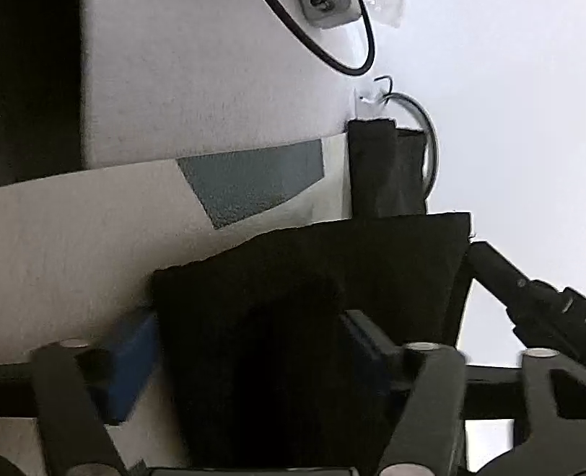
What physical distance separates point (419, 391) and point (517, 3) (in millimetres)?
637

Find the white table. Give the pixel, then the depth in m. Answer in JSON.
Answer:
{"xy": [172, 40], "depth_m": 0.196}

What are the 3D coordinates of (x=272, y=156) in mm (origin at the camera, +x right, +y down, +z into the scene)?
(-10, -41, 275)

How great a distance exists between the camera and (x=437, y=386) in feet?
0.293

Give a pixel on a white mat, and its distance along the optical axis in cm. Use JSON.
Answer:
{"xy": [14, 249], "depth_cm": 11.9}

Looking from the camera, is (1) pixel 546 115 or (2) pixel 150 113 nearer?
(2) pixel 150 113

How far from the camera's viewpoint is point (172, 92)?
19.4cm

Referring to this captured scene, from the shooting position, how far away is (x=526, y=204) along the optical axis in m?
0.638

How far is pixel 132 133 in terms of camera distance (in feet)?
0.555

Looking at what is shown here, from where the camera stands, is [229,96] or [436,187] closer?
[229,96]

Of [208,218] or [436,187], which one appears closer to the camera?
[208,218]

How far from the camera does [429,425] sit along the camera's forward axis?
0.076m

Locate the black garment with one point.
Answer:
(303, 285)

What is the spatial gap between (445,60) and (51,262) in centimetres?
59.2

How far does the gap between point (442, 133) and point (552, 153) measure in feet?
0.476

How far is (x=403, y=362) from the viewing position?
0.110m

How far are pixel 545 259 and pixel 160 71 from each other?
0.604 metres

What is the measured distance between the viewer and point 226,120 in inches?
9.17

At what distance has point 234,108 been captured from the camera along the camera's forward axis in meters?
0.240

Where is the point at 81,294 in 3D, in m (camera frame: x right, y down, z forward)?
(-0.057, 0.016, 0.139)
